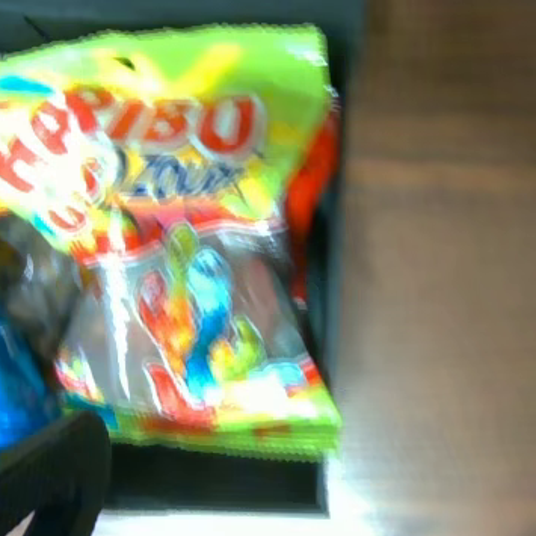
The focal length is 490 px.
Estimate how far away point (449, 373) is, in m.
0.270
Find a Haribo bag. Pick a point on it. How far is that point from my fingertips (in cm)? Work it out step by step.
Where the fingertips would meet: pixel (340, 449), depth ≈ 9.5 cm
Haribo bag: pixel (132, 135), depth ≈ 16.2 cm
Forward = object depth − fingertip depth = 16.2 − 9.5 = 6.7 cm
Right of the fingertips ≈ -6.9 cm
Down from the fingertips ≈ -7.9 cm
Distance = √(forward² + right² + down²) = √(6.7² + (-6.9)² + (-7.9)²) = 12.4 cm
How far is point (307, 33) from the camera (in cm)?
14.6
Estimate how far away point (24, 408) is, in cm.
18.2
